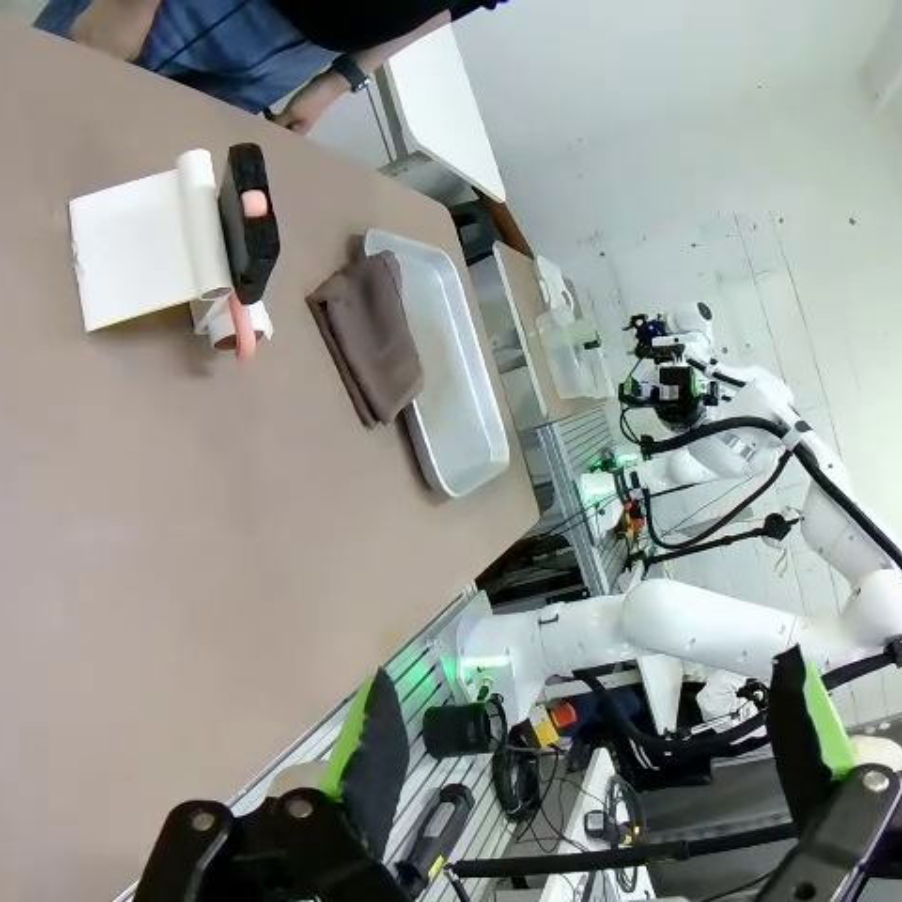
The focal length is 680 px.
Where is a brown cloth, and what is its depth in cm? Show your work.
Position in the image: (356, 305)
Edge pixels: (346, 267), (405, 406)
Size in pixels = sqrt((405 - 346)**2 + (406 - 267)**2) = 151 px
Actual size ~ 17.7 cm
Distance = focal length * actual size / size in pixels = 680 * 17.7 / 151 = 79.7 cm
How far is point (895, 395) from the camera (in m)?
3.420
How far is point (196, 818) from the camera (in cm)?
8.5
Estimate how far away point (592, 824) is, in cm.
111.2
